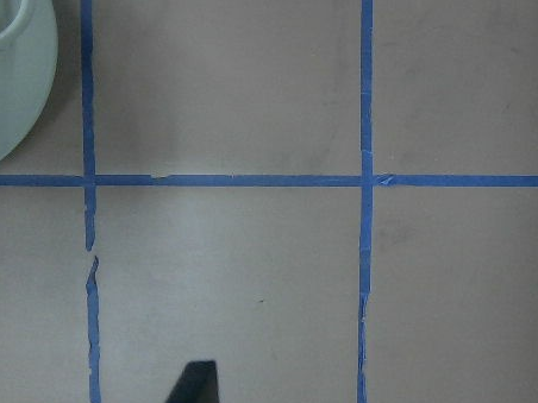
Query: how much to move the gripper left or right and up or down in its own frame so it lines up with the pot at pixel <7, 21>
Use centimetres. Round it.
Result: 24 centimetres to the left / 14 centimetres up.
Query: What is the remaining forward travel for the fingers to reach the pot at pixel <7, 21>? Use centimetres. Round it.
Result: 22 centimetres.
